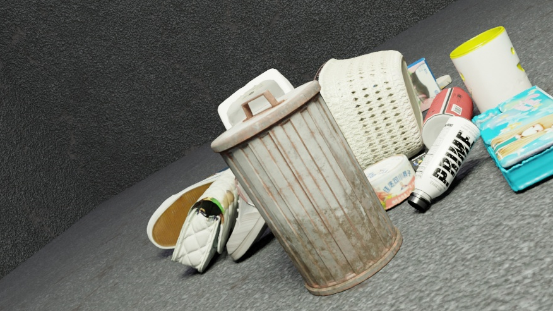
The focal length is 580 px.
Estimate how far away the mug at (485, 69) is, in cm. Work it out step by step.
Edge pixels: (474, 36), (507, 99)
Physical size ≈ 10.2 cm
Size in pixels = √((507 − 474)² + (99 − 36)²) = 71 px
Depth = focal length × physical size / size in pixels = 580 × 10.2 / 71 = 83.3 cm
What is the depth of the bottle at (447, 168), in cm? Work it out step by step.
Edge pixels: (467, 119), (416, 208)
Physical size ≈ 11.9 cm
Size in pixels = √((467 − 416)² + (208 − 119)²) = 103 px
Depth = focal length × physical size / size in pixels = 580 × 11.9 / 103 = 67.0 cm
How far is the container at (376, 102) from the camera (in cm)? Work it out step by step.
Edge pixels: (335, 58), (363, 169)
Physical size ≈ 18.1 cm
Size in pixels = √((363 − 335)² + (169 − 58)²) = 114 px
Depth = focal length × physical size / size in pixels = 580 × 18.1 / 114 = 92.1 cm
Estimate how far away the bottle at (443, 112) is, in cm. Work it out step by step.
Edge pixels: (422, 136), (472, 102)
Physical size ≈ 9.0 cm
Size in pixels = √((472 − 422)² + (136 − 102)²) = 60 px
Depth = focal length × physical size / size in pixels = 580 × 9.0 / 60 = 87.0 cm
